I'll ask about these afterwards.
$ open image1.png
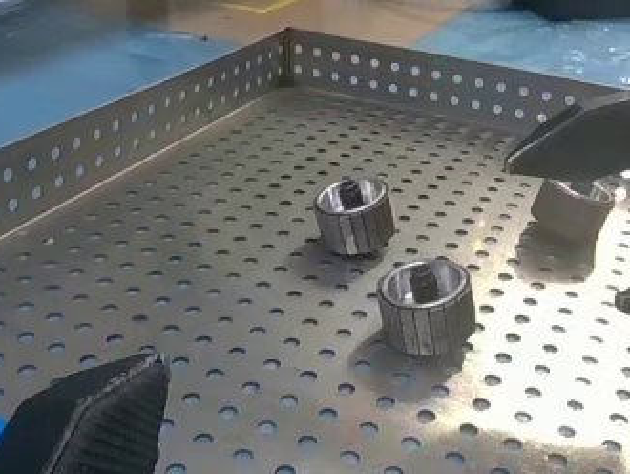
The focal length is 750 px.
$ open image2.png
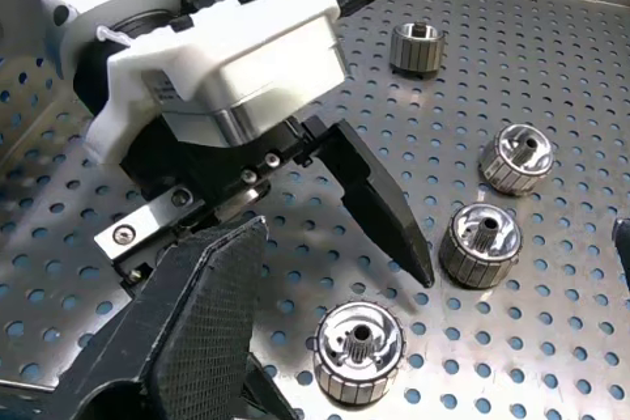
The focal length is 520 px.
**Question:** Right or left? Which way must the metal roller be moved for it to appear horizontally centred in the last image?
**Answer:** left

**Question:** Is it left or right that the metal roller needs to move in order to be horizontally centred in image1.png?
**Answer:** left

